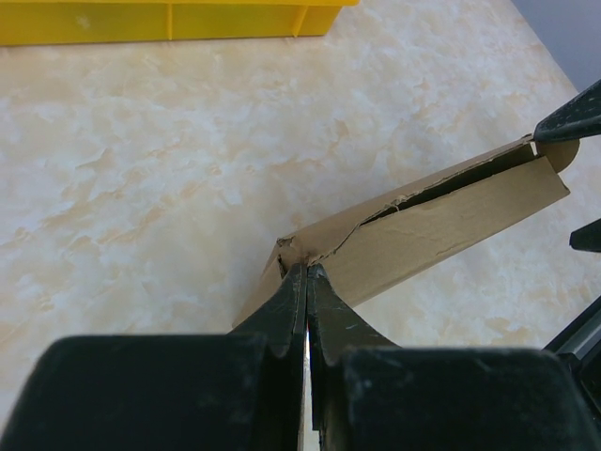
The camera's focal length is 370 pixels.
Is the direct distance between the yellow tray @ (28, 21) and the gripper's fingertips at most 20 in?
[A] No
[B] Yes
B
right or left: where does the yellow tray @ (28, 21) have to go to get to the cardboard @ (370, 246)?
[A] left
[B] right
B
With respect to the camera, is the cardboard @ (370, 246) moved farther or closer when it's brought to the yellow tray @ (28, 21)?
[A] closer
[B] farther
B
The yellow tray @ (28, 21) is the goal: which vertical direction on screen gets the cardboard @ (370, 246) there?
[A] up
[B] down
A
